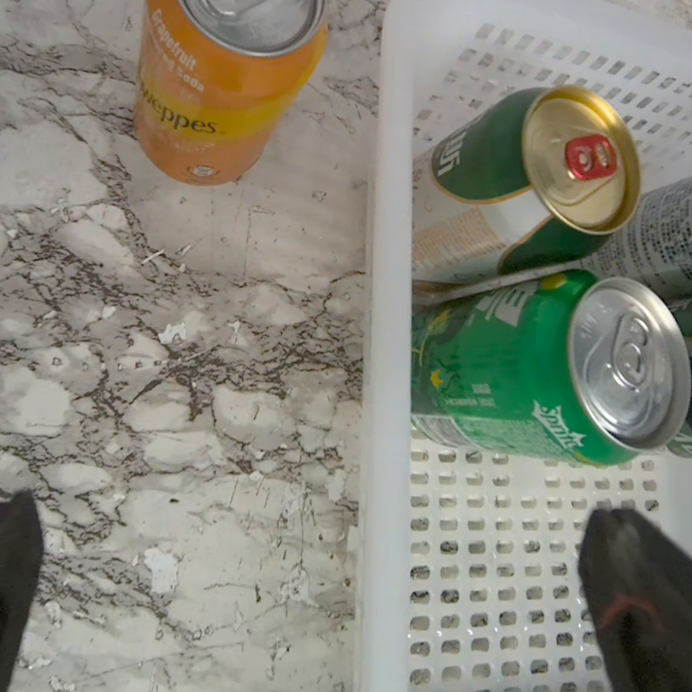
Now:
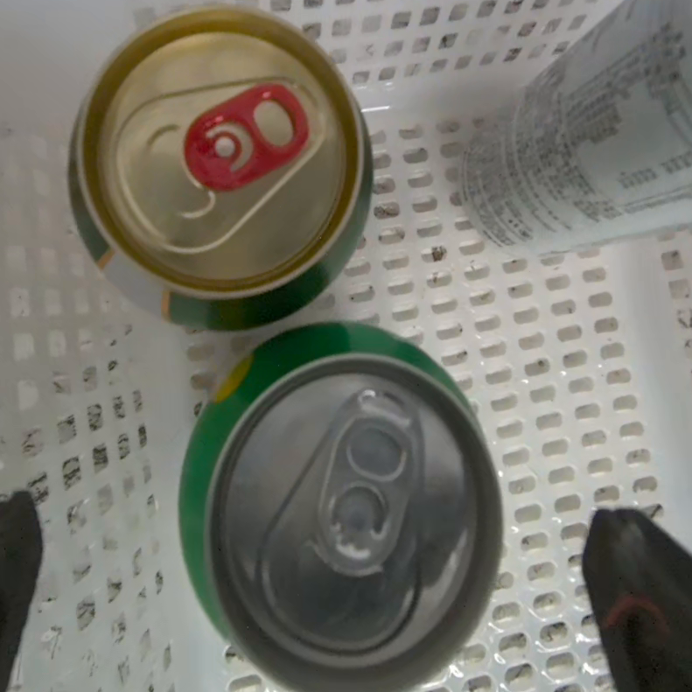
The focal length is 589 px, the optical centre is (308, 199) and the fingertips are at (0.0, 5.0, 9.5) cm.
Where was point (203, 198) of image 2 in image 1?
[570, 178]
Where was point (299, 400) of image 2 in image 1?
[606, 294]
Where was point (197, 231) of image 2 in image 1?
[565, 194]
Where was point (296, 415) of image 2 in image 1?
[603, 302]
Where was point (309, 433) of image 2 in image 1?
[609, 313]
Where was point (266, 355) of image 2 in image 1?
[572, 274]
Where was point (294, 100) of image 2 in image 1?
[612, 148]
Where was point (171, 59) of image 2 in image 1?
[558, 106]
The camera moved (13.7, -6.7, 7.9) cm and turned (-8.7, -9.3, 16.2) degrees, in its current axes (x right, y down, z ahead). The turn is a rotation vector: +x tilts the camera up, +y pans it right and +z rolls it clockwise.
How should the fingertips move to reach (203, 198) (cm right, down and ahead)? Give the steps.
Match in image 1: (570, 178)
Lens distortion: small
Corrected for the turn = (570, 178) rotated by (8.7, 9.3, -16.2) degrees = (671, -14)
Disparity in x = 671 - 203 = 468 px
Pixels from centre = 671 - 308 = 363 px
Depth = (focal length × move right - pixels from centre × move ahead) / disparity = (589 × 13.7 - 363 × 7.9) / 468 = (8069.3 - 2867.7) / 468 = 5201.6 / 468 = 11.1 cm
Right of the camera = (x - centre x) × depth / focal length = (203 - 308) × 11.1 / 589 = -2.0 cm
Down from the camera = (y - centre y) × depth / focal length = (198 - 199) × 11.1 / 589 = 0.0 cm
Offset = (right, down, depth) - fingertips = (-2.0, 0.0, 11.1) - (0.0, 5.0, 9.5) = (-2.0, -5.0, 1.6) cm
Between the fingers? no
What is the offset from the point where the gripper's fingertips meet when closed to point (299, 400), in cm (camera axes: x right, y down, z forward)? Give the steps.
Match in image 1: (606, 294)
Lens distortion: small
Corrected for the turn = (606, 294) rotated by (8.7, 9.3, -16.2) degrees = (740, 100)
Disparity in x = 740 - 299 = 441 px
Pixels from centre = 740 - 308 = 432 px
Depth = (focal length × move right - pixels from centre × move ahead) / disparity = (589 × 13.7 - 432 × 7.9) / 441 = (8069.3 - 3412.8) / 441 = 4656.5 / 441 = 10.6 cm
Right of the camera ≈ -0.2 cm
Down from the camera ≈ 3.4 cm
Offset = (right, down, depth) - fingertips = (-0.2, 3.4, 10.6) - (0.0, 5.0, 9.5) = (-0.2, -1.6, 1.1) cm
Between the fingers? no
